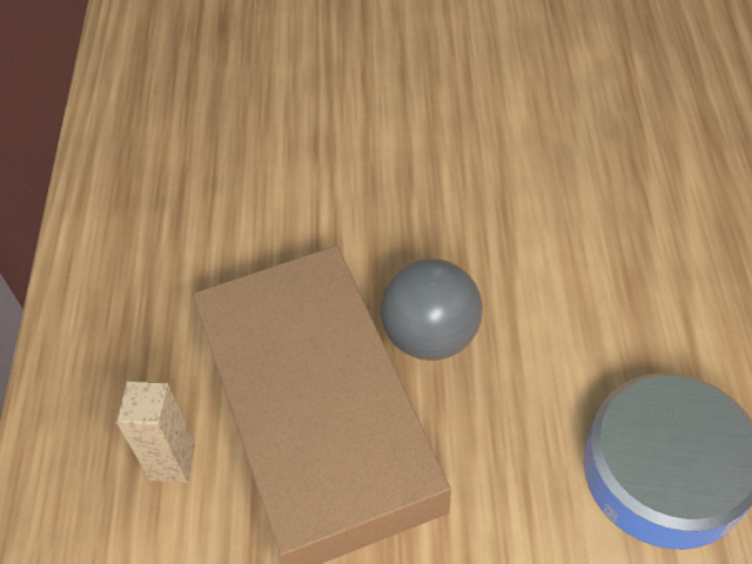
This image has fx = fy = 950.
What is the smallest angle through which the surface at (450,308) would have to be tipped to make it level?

37°

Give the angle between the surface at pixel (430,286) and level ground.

7°

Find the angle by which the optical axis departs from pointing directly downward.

35°

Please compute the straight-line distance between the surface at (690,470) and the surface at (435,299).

15 cm

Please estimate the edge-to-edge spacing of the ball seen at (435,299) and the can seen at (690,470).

8 cm

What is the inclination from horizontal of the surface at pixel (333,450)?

0°

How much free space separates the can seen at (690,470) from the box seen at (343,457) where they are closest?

7 cm

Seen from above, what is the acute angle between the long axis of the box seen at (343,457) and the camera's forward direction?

18°

